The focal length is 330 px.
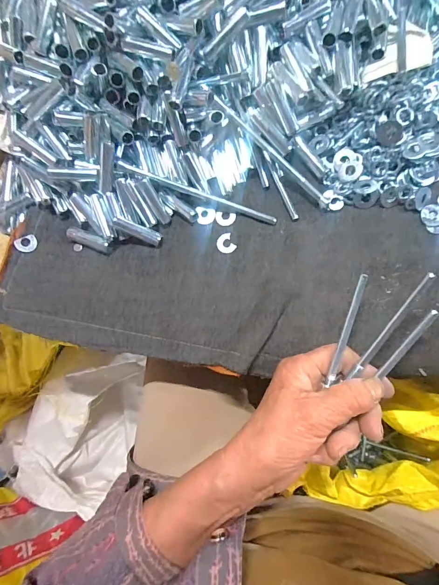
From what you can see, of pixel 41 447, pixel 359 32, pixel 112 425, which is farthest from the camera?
pixel 112 425

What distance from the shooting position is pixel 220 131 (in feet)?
0.96

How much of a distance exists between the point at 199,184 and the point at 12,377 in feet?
1.89

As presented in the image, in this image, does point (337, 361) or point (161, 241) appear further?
point (161, 241)

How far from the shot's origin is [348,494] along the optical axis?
0.42 m

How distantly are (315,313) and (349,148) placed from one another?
145 mm

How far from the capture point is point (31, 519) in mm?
649

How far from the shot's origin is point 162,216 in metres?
0.30

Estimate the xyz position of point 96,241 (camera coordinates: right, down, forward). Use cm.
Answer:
(-11.6, -4.8, 31.1)

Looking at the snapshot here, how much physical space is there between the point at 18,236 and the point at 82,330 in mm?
110

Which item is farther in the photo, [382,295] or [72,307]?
[72,307]

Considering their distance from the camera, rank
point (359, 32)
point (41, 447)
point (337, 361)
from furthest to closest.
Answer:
1. point (41, 447)
2. point (359, 32)
3. point (337, 361)

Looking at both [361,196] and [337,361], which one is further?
[361,196]

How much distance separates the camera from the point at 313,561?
239mm

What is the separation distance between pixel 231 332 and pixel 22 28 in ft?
1.07

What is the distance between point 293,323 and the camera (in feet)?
0.90

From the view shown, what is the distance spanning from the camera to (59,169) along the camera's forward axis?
0.29 m

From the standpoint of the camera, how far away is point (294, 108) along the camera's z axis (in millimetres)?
273

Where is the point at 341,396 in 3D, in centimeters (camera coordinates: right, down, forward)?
(8.3, 7.1, 22.6)

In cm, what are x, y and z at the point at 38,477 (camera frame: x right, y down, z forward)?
(-34.6, 35.4, 63.3)

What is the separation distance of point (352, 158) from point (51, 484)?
0.73 metres

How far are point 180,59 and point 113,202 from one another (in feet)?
0.43

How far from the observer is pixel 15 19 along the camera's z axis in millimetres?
298
